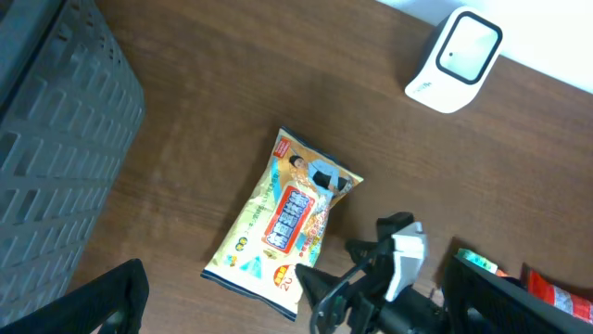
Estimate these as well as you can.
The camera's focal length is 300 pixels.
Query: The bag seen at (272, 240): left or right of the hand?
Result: left
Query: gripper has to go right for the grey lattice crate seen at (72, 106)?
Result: No
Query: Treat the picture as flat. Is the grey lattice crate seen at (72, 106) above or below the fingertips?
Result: The grey lattice crate seen at (72, 106) appears above the fingertips in the picture.
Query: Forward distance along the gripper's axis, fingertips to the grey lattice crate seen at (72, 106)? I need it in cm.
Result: That'd be 16 cm.
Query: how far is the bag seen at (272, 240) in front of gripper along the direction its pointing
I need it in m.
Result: 0.24 m forward.
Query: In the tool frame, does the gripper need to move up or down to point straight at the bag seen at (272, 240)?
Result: You'd move down.
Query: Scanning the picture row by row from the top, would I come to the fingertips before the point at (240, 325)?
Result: Yes.
